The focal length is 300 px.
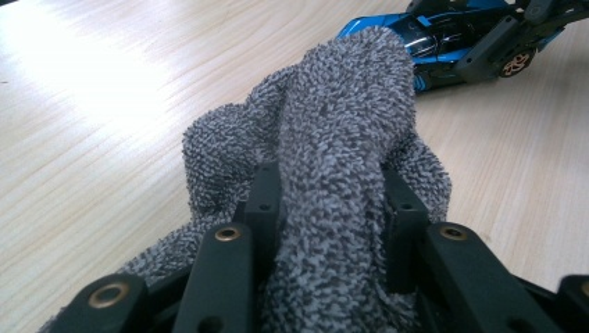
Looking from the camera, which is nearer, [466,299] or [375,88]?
[466,299]

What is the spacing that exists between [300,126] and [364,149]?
0.064 ft

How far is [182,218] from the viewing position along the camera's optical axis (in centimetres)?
15.2

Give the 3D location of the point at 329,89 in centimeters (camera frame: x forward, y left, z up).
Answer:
(8.9, -1.0, 2.3)

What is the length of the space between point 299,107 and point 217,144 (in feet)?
0.10

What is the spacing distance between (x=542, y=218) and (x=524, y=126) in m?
0.07

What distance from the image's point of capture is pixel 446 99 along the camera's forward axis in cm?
21.2

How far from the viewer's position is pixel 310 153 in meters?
0.08

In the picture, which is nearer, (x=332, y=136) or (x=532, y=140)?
(x=332, y=136)

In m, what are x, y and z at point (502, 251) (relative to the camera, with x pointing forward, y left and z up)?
(0.144, -0.099, -0.041)

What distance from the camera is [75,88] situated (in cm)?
21.5

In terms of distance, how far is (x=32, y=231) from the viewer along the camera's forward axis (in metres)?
0.15

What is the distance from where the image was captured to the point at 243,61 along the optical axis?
0.779 ft

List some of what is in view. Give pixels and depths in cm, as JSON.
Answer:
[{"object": "car", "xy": [445, 47], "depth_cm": 19.2}, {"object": "cloth", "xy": [334, 160], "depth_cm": 7.4}]

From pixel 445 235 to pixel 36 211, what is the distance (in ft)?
0.62

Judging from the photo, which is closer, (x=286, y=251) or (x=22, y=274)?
(x=286, y=251)

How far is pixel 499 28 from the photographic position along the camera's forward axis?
0.572 ft

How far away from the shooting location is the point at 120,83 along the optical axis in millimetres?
218
